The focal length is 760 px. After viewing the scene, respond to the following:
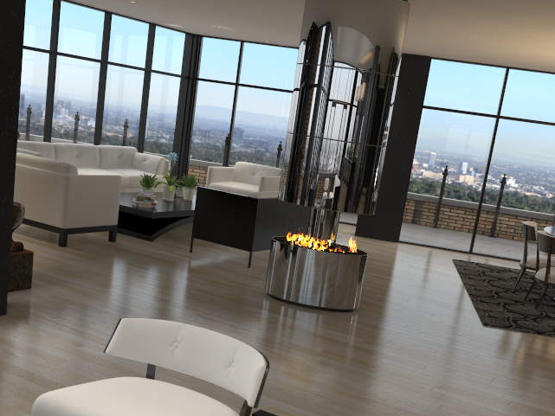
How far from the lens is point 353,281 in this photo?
675cm

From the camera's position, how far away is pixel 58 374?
432cm

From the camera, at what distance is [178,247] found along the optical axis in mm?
8751

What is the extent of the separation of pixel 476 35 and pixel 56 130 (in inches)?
228

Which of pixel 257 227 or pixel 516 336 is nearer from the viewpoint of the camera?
pixel 516 336

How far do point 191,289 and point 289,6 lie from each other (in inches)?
129

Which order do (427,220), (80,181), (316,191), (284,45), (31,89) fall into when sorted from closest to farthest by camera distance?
1. (316,191)
2. (80,181)
3. (31,89)
4. (427,220)
5. (284,45)

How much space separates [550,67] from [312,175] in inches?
215

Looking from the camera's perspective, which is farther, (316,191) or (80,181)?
(80,181)

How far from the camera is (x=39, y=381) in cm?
417

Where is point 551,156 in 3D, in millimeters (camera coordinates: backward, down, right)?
(-11282, -722, 3954)

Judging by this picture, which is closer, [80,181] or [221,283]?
[221,283]

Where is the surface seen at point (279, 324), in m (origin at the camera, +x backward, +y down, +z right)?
(-6.07, 0.94, 0.01)

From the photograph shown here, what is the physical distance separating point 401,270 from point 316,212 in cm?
285

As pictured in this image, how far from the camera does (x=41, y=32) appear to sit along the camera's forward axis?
408 inches

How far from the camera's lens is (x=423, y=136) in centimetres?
1155

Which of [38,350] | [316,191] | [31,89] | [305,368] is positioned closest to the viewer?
[38,350]

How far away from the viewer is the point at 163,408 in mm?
2913

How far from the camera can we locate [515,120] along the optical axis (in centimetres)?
1132

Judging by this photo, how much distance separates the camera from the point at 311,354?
5410 mm

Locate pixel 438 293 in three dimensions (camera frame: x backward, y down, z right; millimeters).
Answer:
(-8229, 927, 1737)

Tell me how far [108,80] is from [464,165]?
17.8ft

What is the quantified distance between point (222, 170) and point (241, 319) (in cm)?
591
